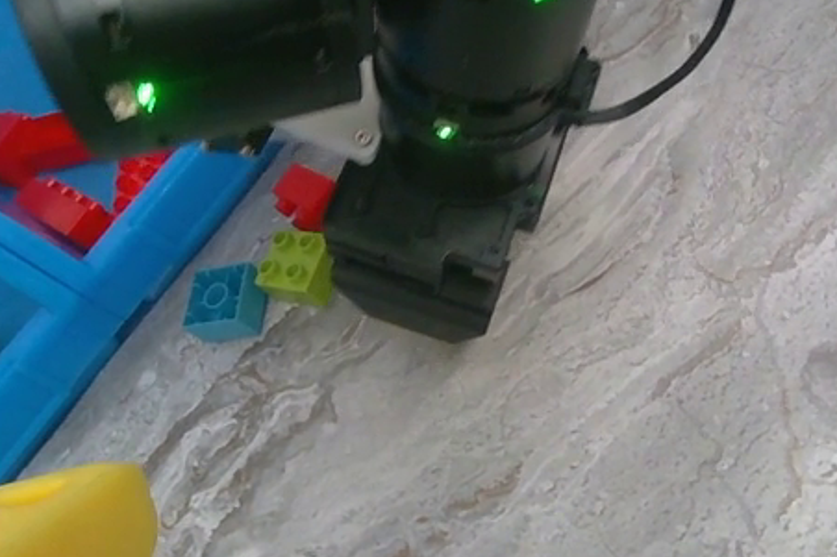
When the light blue square plastic brick at (224,309) is dragged toward the photo's centre, which side of it trails, right or left? Answer: left
Want the light blue square plastic brick at (224,309) closer to the image centre? Push it from which side, right or left? Answer: left
